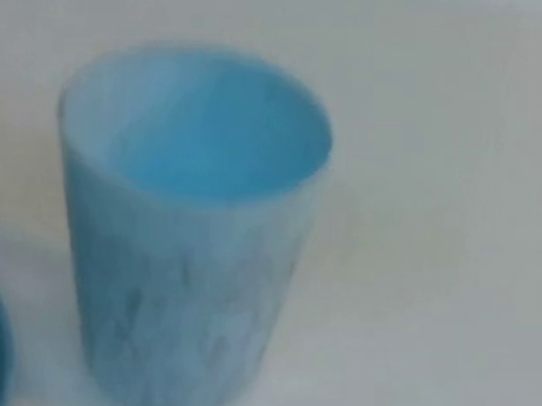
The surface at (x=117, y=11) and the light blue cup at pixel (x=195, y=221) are 0.28 m apart.
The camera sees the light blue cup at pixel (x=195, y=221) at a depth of 0.27 m.
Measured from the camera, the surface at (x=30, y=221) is 0.40 m away.
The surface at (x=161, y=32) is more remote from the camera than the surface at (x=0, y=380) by 0.20 m.
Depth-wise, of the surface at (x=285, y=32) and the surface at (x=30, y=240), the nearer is the surface at (x=30, y=240).
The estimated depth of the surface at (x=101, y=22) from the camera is 0.52 m.
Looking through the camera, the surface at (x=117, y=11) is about 0.53 m away.
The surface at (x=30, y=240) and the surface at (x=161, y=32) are 0.17 m apart.
